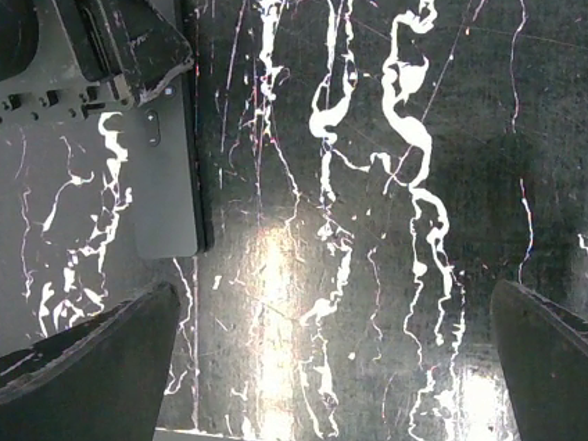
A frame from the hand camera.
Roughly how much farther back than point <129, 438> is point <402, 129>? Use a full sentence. In this image, point <402, 129> is behind point <129, 438> by roughly 0.160 m.
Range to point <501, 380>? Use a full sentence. The camera is separated from point <501, 380> by 0.266 m.
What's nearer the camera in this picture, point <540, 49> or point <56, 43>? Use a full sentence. Comparing point <540, 49> with point <56, 43>, the nearer to the camera is point <56, 43>.
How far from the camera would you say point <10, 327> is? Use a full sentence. The distance from the camera to point <10, 327> is 0.361 m.
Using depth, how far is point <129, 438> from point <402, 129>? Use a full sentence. The distance separating point <129, 438> and point <402, 129> is roughly 0.206 m.
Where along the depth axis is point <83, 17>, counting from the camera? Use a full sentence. The z-distance from the camera to point <83, 17> is 0.217 m.
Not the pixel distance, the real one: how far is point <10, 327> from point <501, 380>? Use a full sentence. A string stretched from point <10, 327> to point <501, 380> would measure 0.301 m.
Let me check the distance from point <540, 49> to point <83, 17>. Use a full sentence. The segment joining point <540, 49> and point <83, 17> has a length of 0.204 m.
